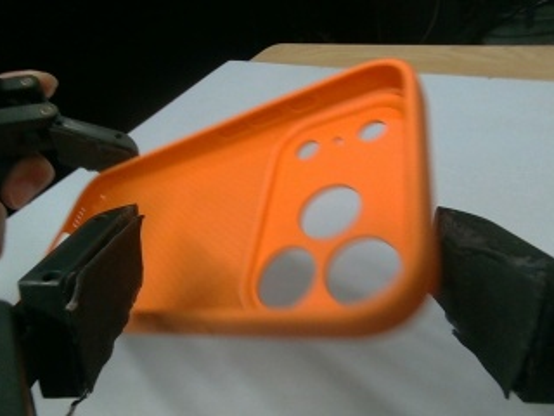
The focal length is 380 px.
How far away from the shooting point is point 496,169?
0.906 ft

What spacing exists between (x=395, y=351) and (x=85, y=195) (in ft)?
0.587

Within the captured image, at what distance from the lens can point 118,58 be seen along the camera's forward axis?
0.952 metres

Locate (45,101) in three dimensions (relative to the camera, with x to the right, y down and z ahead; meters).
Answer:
(-0.112, -0.052, 0.173)

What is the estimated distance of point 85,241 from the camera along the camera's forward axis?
0.075 meters

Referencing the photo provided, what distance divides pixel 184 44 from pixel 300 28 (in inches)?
22.14

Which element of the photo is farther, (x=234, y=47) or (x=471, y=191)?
(x=234, y=47)

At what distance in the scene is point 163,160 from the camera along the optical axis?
15.4 cm

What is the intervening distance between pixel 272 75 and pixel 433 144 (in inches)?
10.69

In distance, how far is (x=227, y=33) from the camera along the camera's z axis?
4.181ft

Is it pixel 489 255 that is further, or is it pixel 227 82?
pixel 227 82

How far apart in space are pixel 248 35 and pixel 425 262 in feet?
4.730

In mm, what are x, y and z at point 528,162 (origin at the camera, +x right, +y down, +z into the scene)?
(172, -32, 272)

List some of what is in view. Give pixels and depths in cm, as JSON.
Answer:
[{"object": "case", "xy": [225, 226], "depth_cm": 12.3}]

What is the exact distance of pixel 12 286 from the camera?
1.157 ft

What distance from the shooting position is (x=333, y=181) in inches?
4.14

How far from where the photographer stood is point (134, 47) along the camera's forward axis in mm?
988
